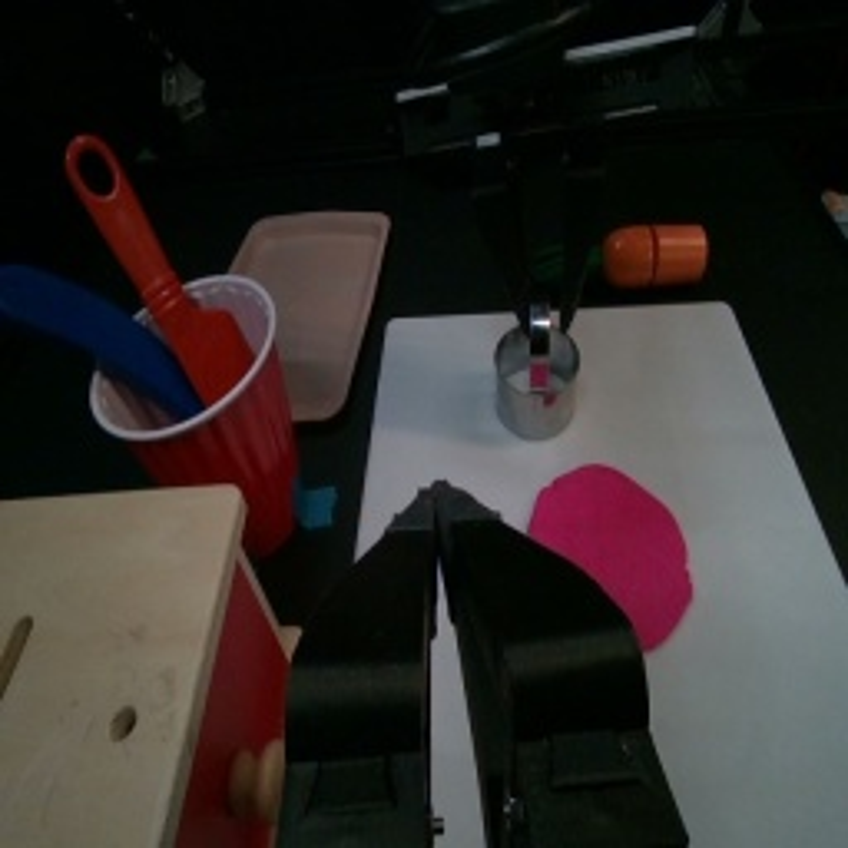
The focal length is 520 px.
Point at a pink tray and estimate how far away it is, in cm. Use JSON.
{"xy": [316, 283], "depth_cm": 45.1}
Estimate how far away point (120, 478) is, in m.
0.358
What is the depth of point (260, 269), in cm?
47.4
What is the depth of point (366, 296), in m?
0.420
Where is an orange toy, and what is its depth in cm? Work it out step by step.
Position in the image: (660, 256)
Edge pixels: (604, 256), (707, 256)
Size in the image = 707 - 604 = 103 px
Physical size ≈ 7.2 cm
Depth = focal length · physical size / size in the image = 520 · 7.2 / 103 = 36.3 cm
